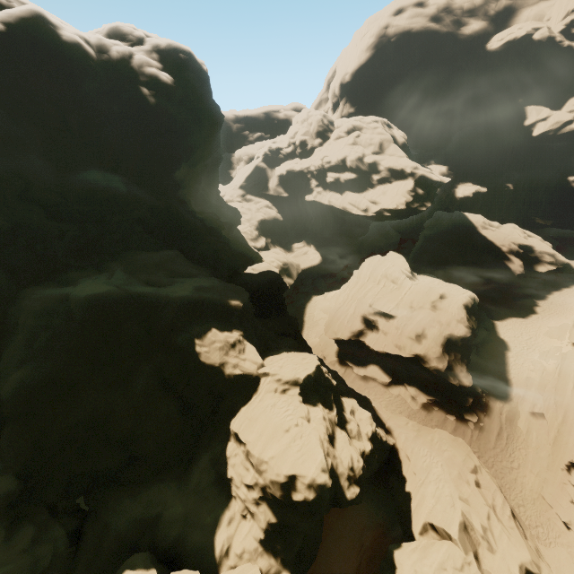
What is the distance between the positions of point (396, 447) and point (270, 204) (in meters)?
45.6

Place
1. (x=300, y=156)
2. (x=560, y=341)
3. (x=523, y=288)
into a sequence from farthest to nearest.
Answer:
(x=300, y=156) → (x=523, y=288) → (x=560, y=341)

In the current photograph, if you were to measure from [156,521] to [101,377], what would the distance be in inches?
325

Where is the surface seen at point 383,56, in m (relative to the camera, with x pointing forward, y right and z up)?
(79.69, 26.77, 63.87)

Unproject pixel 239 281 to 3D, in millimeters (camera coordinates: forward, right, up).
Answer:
(30328, -5070, 616)

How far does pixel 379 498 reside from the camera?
21.6m

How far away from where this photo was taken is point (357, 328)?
3247cm

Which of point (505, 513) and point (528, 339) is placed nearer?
point (505, 513)

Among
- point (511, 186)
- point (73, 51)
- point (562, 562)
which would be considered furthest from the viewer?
point (511, 186)

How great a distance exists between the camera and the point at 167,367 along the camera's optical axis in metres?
18.5

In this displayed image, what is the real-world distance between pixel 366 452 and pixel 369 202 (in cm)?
3744

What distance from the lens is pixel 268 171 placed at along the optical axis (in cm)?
5872

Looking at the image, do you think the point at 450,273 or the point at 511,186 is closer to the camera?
the point at 450,273

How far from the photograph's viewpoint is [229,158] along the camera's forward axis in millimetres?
71562

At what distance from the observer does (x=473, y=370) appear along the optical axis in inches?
1172

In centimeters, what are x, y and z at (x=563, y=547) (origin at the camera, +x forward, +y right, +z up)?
(1894, 1826, -1719)

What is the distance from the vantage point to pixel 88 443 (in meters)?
15.3

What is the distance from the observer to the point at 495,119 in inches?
2687

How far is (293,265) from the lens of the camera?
47656 mm

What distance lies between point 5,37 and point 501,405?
52.3 metres

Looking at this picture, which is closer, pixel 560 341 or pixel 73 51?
pixel 73 51

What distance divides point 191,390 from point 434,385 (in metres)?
23.3

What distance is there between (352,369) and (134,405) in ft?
72.6
